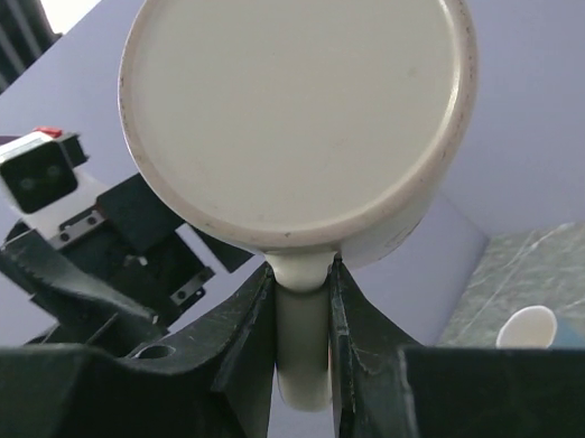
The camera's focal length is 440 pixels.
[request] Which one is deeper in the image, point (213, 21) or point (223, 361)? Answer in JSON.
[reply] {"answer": "point (213, 21)"}
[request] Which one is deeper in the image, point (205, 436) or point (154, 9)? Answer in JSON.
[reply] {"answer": "point (154, 9)"}
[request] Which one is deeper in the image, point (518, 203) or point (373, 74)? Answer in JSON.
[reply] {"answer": "point (518, 203)"}
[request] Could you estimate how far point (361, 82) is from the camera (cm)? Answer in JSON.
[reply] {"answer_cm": 11.2}
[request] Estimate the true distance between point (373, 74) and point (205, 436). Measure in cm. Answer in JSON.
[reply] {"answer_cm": 9.0}
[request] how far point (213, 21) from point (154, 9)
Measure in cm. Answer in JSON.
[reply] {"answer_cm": 1.8}
